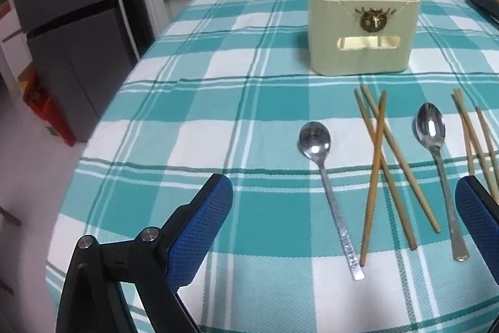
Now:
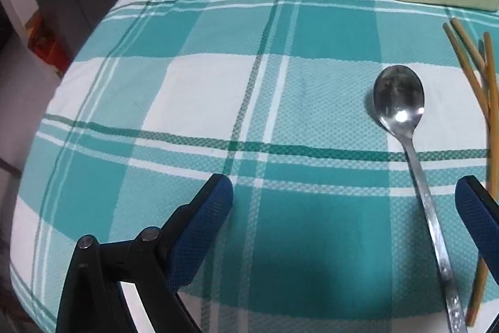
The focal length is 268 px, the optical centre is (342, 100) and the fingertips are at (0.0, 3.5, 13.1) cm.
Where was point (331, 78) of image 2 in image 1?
[278, 132]
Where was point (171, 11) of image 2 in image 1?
[174, 90]
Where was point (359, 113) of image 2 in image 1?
[294, 150]
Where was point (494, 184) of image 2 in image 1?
[373, 185]
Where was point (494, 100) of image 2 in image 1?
[379, 135]
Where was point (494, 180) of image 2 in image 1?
[373, 183]
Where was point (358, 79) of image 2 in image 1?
[294, 131]
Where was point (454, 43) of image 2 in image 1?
[359, 102]
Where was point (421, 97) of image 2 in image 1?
[327, 138]
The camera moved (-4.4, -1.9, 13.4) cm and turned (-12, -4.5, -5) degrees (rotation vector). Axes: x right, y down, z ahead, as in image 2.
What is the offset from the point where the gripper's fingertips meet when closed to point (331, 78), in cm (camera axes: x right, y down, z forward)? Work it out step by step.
Match in image 1: (278, 132)
Lens distortion: small
Without the rotation = (278, 132) rotated by (12, 4.5, 5) degrees = (300, 71)
Parallax in x = 300 - 331 = -31 px
Pixels from centre = 300 - 342 = -42 px
Depth = (focal length · move right - pixels from centre · move ahead) / parallax = (268 · (-4.4) - (-42) · 13.4) / (-31) = (-1179.2 - (-562.8)) / (-31) = -616.4 / (-31) = 19.9 cm
Right of the camera = (x - centre x) · depth / focal length = (331 - 342) · 19.9 / 268 = -0.8 cm
Down from the camera = (y - centre y) · depth / focal length = (78 - 100) · 19.9 / 268 = -1.6 cm
Offset = (right, down, depth) - fingertips = (-0.8, -1.6, 19.9) - (0.0, 3.5, 13.1) = (-0.8, -5.1, 6.8) cm
Would the fingertips close on that exact spot? no
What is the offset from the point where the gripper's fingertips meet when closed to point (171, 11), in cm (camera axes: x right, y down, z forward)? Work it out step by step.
Match in image 1: (174, 90)
Lens distortion: noticeable, but triangulation still works here
Without the rotation = (174, 90) rotated by (12, 4.5, 5) degrees = (201, 21)
Parallax in x = 201 - 171 = 30 px
Pixels from centre = 201 - 342 = -141 px
Depth = (focal length · move right - pixels from centre · move ahead) / parallax = (268 · (-4.4) - (-141) · 13.4) / 30 = (-1179.2 - (-1889.4)) / 30 = 710.2 / 30 = 23.7 cm
Right of the camera ≈ -18.6 cm
Down from the camera ≈ -9.7 cm
Offset = (right, down, depth) - fingertips = (-18.6, -9.7, 23.7) - (0.0, 3.5, 13.1) = (-18.6, -13.2, 10.6) cm
Would the fingertips close on that exact spot? no
